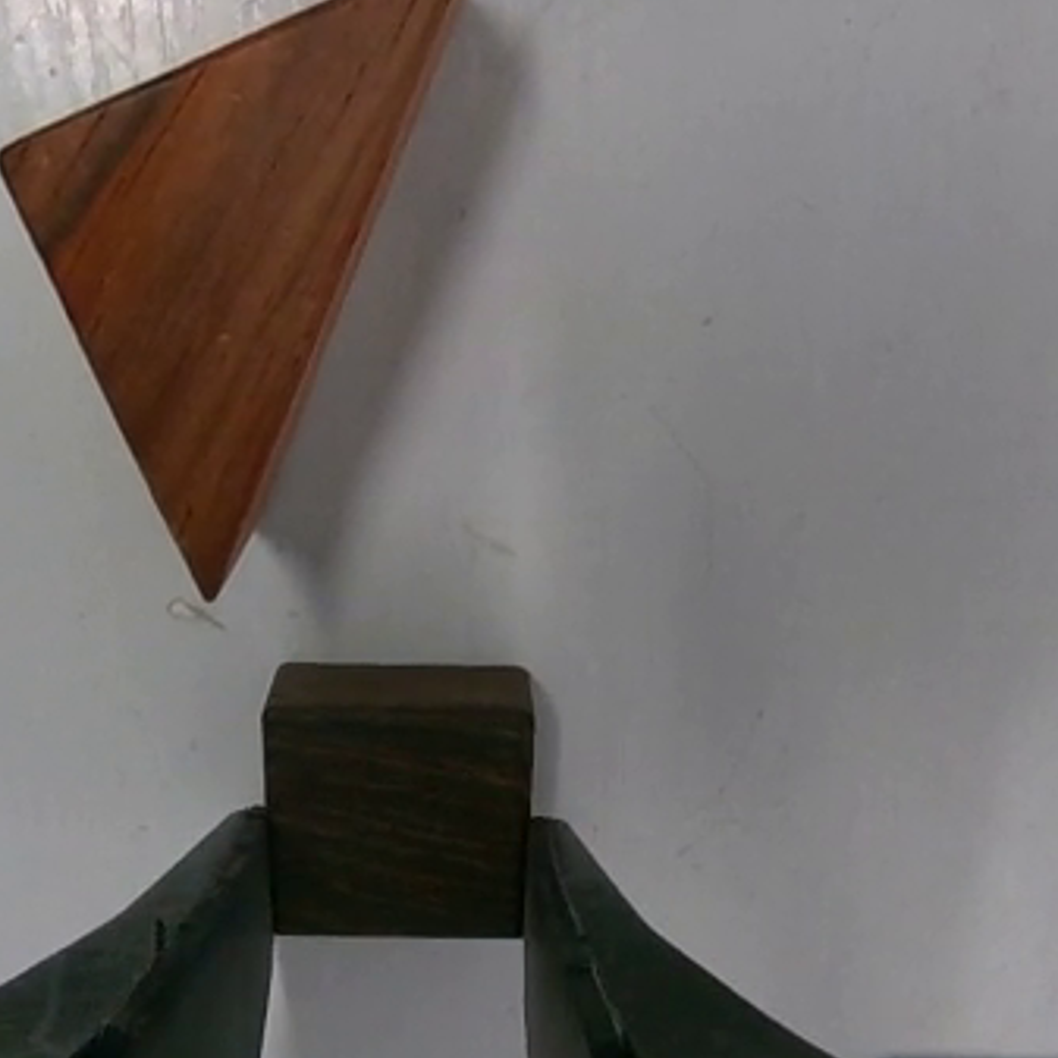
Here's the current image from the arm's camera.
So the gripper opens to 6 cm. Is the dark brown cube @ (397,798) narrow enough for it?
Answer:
yep
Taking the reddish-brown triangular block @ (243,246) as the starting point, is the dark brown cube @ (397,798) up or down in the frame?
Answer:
down
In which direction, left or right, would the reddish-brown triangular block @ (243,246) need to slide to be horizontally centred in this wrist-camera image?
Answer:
right
